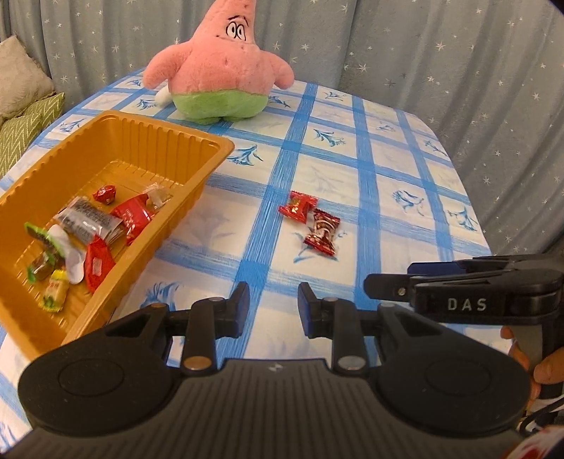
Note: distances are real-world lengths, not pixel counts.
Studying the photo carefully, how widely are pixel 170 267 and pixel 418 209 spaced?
324 mm

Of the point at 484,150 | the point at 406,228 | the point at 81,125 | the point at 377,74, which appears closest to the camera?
the point at 406,228

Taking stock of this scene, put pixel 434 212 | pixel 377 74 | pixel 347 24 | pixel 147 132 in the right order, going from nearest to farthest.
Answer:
pixel 147 132 < pixel 434 212 < pixel 347 24 < pixel 377 74

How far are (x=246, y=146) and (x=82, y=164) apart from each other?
23.3 centimetres

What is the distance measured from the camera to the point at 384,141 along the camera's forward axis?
446mm

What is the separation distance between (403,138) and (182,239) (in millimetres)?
456

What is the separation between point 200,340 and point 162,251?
0.194m

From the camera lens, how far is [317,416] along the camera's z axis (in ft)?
0.141

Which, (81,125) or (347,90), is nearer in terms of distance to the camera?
(81,125)

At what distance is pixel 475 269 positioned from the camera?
167mm

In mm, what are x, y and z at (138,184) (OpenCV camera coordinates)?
(-171, -48, 293)

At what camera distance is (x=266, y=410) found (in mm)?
45

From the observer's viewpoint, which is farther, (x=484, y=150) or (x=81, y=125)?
(x=484, y=150)

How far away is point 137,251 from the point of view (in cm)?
16.6

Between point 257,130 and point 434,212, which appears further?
point 257,130

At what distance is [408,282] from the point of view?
156 mm

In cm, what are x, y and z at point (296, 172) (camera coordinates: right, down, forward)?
(2.7, -6.7, 34.1)

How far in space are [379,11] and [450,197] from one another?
50.5cm

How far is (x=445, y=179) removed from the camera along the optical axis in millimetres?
401

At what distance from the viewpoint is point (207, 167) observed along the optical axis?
0.769ft

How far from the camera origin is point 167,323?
0.275 feet

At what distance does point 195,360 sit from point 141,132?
30.5cm

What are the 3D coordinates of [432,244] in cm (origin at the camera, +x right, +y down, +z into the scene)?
(20.3, 2.7, 29.5)
